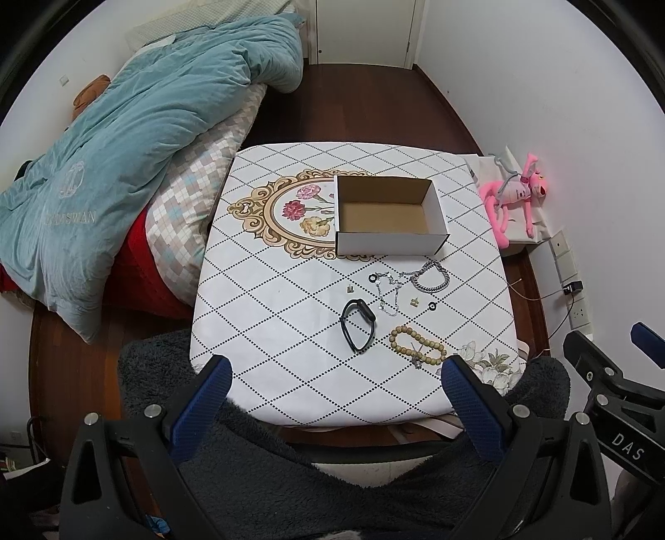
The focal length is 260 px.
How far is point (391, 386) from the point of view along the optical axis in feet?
1.142

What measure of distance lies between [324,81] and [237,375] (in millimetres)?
2000

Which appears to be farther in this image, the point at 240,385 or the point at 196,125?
the point at 196,125

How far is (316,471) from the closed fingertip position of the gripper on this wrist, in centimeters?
24.5

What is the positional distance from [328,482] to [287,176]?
538mm

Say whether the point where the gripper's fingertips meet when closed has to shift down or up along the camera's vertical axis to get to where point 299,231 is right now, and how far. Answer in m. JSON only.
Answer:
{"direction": "up", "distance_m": 0.126}

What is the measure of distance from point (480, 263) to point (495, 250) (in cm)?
5.5

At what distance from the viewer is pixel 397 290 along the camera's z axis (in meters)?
0.403

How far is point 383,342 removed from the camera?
37.3 centimetres

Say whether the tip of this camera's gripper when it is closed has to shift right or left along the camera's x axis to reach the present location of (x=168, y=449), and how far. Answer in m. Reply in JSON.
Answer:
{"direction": "left", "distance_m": 0.051}

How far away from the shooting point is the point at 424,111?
1345 millimetres

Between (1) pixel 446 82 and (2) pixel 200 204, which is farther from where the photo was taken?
(1) pixel 446 82

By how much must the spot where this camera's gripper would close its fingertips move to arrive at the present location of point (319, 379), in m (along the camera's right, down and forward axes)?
(-0.022, 0.106, 0.220)

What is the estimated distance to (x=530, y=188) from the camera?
69.6 centimetres

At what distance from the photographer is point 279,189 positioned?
48.0 centimetres

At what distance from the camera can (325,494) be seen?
0.226 m

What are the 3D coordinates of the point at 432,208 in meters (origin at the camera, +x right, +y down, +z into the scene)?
(0.173, -0.131, 0.415)

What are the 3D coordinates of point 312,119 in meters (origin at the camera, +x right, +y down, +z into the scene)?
(-0.132, -0.952, 1.262)

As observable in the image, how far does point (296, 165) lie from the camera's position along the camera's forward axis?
50.6cm

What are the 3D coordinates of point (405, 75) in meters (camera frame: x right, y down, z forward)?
(0.611, -1.782, 1.598)

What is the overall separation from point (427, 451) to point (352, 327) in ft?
0.834

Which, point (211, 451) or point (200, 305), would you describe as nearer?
point (211, 451)

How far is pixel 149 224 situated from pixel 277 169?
294 millimetres

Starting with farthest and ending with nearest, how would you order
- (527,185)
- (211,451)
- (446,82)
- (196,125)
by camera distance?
(446,82) > (527,185) > (196,125) > (211,451)

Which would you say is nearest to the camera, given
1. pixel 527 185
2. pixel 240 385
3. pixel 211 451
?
pixel 211 451

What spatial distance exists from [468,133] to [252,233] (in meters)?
1.426

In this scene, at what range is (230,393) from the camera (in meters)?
0.337
